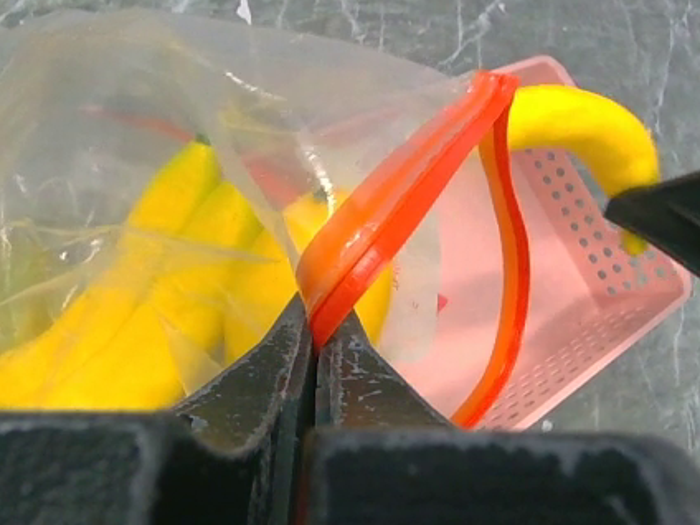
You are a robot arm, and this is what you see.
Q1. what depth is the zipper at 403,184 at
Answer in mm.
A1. Its depth is about 131 millimeters.

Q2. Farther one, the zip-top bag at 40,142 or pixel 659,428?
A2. Pixel 659,428 is farther.

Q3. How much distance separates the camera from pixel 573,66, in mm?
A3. Roughly 622 millimeters.

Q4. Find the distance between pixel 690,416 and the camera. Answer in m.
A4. It's 0.544 meters away.

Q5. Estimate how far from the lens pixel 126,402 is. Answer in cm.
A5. 26.6 centimeters from the camera.

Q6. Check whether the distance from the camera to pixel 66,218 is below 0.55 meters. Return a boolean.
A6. true

